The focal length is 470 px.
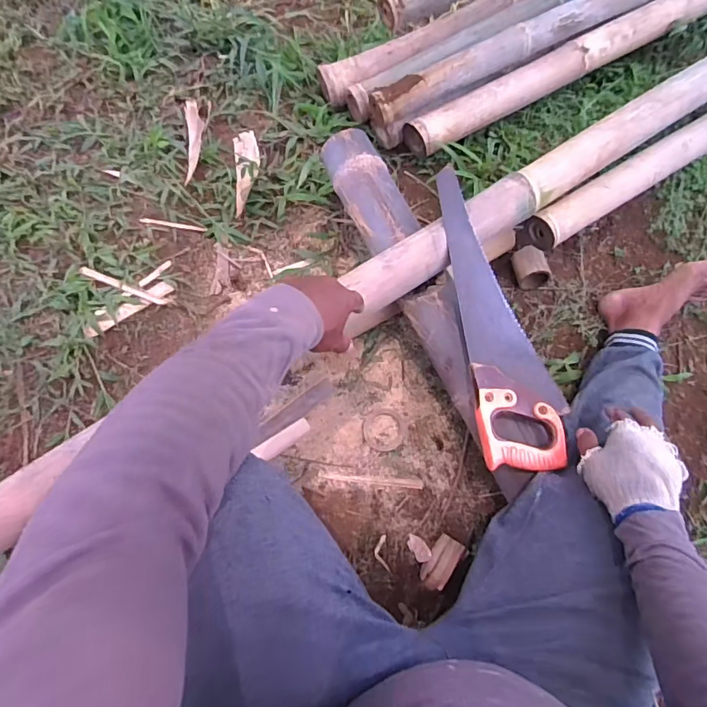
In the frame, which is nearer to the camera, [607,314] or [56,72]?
[607,314]

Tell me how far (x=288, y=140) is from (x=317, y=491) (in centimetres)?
71.4

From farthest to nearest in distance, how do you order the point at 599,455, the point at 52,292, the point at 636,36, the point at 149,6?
1. the point at 149,6
2. the point at 636,36
3. the point at 52,292
4. the point at 599,455

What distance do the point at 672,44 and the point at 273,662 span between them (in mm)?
1473

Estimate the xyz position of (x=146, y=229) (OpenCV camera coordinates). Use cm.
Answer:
(-39.2, -24.0, 90.9)

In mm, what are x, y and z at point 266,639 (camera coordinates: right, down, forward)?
(-59, 199, 348)

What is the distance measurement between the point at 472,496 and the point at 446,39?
95.4 cm

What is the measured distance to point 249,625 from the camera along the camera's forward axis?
34.0cm

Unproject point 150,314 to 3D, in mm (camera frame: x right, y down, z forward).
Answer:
(-352, -73, 845)

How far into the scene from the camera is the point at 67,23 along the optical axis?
1.097 m

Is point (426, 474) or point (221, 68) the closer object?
point (426, 474)

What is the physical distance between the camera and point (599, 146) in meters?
0.738

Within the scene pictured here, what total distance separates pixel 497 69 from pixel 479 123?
0.124 meters

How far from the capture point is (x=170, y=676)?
0.242 metres

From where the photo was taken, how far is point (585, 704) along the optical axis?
0.465 metres

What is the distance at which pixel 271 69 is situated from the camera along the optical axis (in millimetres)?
1001

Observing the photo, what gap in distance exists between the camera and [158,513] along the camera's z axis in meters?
0.276

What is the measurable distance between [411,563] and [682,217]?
34.54 inches

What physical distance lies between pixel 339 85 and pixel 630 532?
966 mm

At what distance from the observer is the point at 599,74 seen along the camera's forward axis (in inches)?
40.42

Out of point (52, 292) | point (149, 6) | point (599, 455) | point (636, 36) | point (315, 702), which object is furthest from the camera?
point (149, 6)

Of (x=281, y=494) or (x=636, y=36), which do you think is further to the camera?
(x=636, y=36)

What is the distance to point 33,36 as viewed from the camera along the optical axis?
109.6cm
